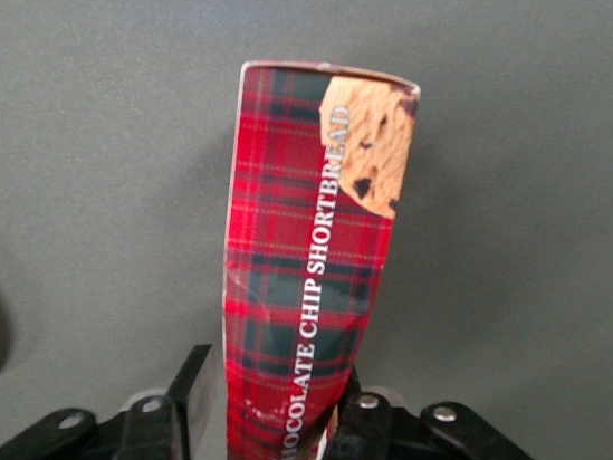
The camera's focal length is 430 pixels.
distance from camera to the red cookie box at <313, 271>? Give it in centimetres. 10.6cm.
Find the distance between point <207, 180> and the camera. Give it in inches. 7.2in.
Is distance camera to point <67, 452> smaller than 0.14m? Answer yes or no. Yes.
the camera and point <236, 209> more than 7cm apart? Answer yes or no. Yes.
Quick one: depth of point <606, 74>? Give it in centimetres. 18.7cm.
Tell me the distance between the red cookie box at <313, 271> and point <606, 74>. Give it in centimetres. 17.0cm.
